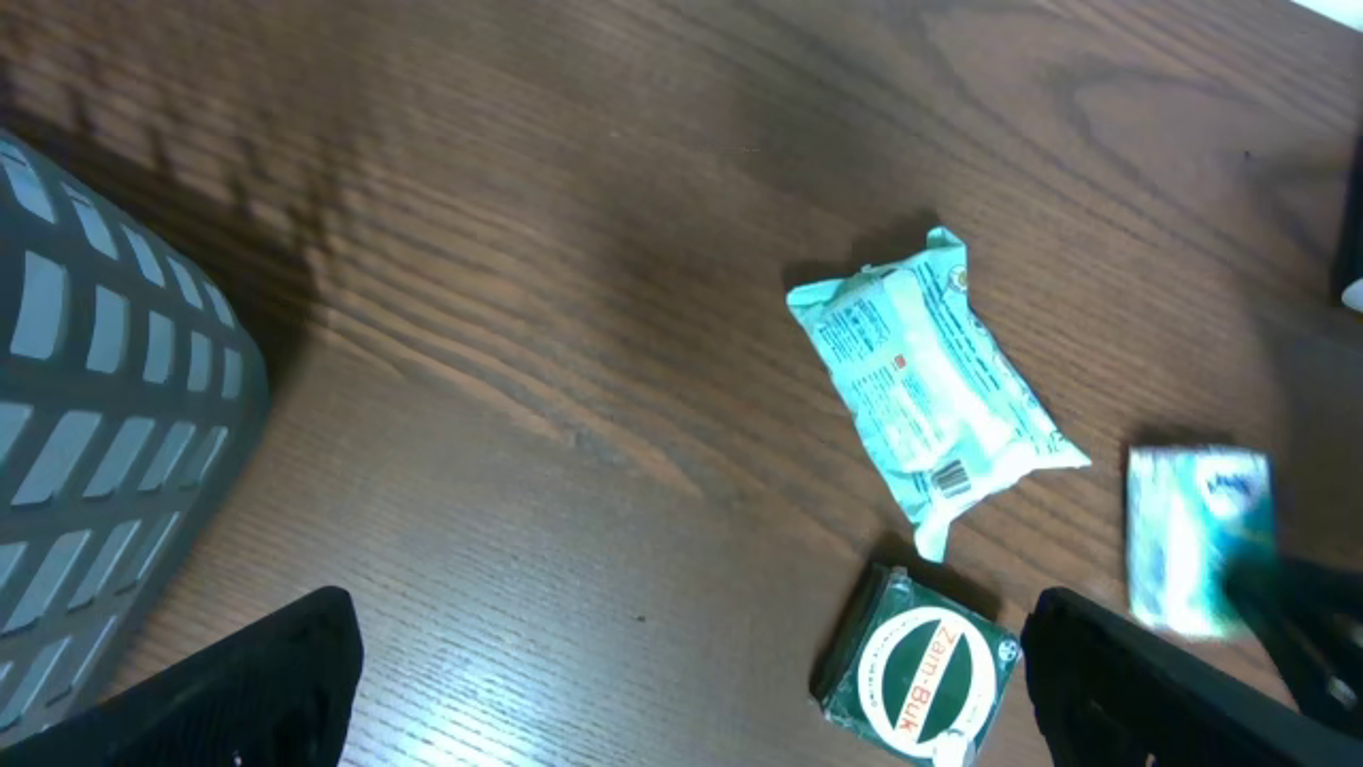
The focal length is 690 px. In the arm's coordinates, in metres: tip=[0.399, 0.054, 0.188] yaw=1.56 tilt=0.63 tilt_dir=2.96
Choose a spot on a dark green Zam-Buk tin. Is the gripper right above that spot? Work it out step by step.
Dark green Zam-Buk tin: at (921, 682)
Spot straight below the gripper: (627, 542)
Offset right in the picture ~ 0.114 m
Offset up in the picture ~ -0.052 m
Picture right, in the arm's axes = (cos(yaw), sin(yaw)) = (cos(1.56), sin(1.56)) = (0.011, 1.000)
Picture up, in the arm's axes = (-sin(yaw), cos(yaw)) = (-1.000, 0.011)
Move = offset right * picture right + offset up * picture up = 0.114 * (0.011, 1.000) + (-0.052) * (-1.000, 0.011) = (0.053, 0.113) m
Target = tip + move = (0.399, 0.054) + (0.053, 0.113) = (0.452, 0.167) m
Distance to move = sqrt(0.053**2 + 0.113**2) = 0.125 m
Lined up (within 0.02 m)? 0.125 >= 0.02, so no
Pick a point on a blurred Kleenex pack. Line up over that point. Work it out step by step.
Blurred Kleenex pack: at (1193, 535)
Spot straight below the gripper: (627, 542)
Offset right in the picture ~ 0.234 m
Offset up in the picture ~ 0.005 m
Picture right, in the arm's axes = (cos(yaw), sin(yaw)) = (cos(1.56), sin(1.56)) = (0.011, 1.000)
Picture up, in the arm's axes = (-sin(yaw), cos(yaw)) = (-1.000, 0.011)
Move = offset right * picture right + offset up * picture up = 0.234 * (0.011, 1.000) + 0.005 * (-1.000, 0.011) = (-0.002, 0.234) m
Target = tip + move = (0.399, 0.054) + (-0.002, 0.234) = (0.397, 0.288) m
Distance to move = sqrt((-0.002)**2 + 0.234**2) = 0.234 m
Lined up before moving (within 0.02 m)? 0.234 >= 0.02, so no
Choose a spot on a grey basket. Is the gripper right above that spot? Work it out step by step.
Grey basket: at (107, 363)
Spot straight below the gripper: (627, 542)
Offset right in the picture ~ -0.132 m
Offset up in the picture ~ 0.049 m
Picture right, in the arm's axes = (cos(yaw), sin(yaw)) = (cos(1.56), sin(1.56)) = (0.011, 1.000)
Picture up, in the arm's axes = (-sin(yaw), cos(yaw)) = (-1.000, 0.011)
Move = offset right * picture right + offset up * picture up = -0.132 * (0.011, 1.000) + 0.049 * (-1.000, 0.011) = (-0.050, -0.131) m
Target = tip + move = (0.399, 0.054) + (-0.050, -0.131) = (0.349, -0.077) m
Distance to move = sqrt((-0.050)**2 + (-0.131)**2) = 0.140 m
Lined up (within 0.02 m)? 0.140 >= 0.02, so no
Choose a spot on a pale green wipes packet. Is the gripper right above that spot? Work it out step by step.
Pale green wipes packet: at (921, 388)
Spot straight below the gripper: (627, 542)
Offset right in the picture ~ 0.114 m
Offset up in the picture ~ 0.062 m
Picture right, in the arm's axes = (cos(yaw), sin(yaw)) = (cos(1.56), sin(1.56)) = (0.011, 1.000)
Picture up, in the arm's axes = (-sin(yaw), cos(yaw)) = (-1.000, 0.011)
Move = offset right * picture right + offset up * picture up = 0.114 * (0.011, 1.000) + 0.062 * (-1.000, 0.011) = (-0.061, 0.115) m
Target = tip + move = (0.399, 0.054) + (-0.061, 0.115) = (0.338, 0.169) m
Distance to move = sqrt((-0.061)**2 + 0.115**2) = 0.130 m
Lined up (within 0.02 m)? 0.130 >= 0.02, so no
